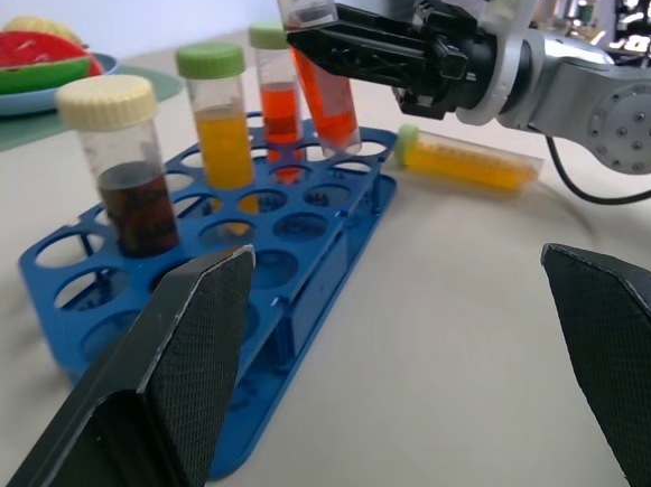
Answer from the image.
Could you tell me how long the pale green cap at (203, 61) is in the real world? Tell me briefly.
About 33 mm.
Camera distance of the pale green cap at (203, 61)? Answer in a sentence.
It's about 214 mm away.
